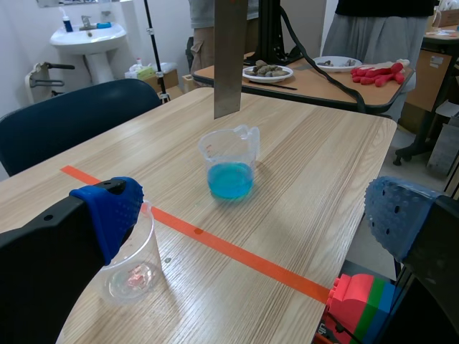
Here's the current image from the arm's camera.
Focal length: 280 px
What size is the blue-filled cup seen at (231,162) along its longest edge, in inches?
4.6
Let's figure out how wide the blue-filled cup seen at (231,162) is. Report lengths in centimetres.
7.7
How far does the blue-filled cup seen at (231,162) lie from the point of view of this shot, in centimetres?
41.7
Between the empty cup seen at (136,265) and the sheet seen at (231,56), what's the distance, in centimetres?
25.4
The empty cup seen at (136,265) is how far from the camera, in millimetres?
283
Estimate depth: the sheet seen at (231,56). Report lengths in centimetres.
33.0
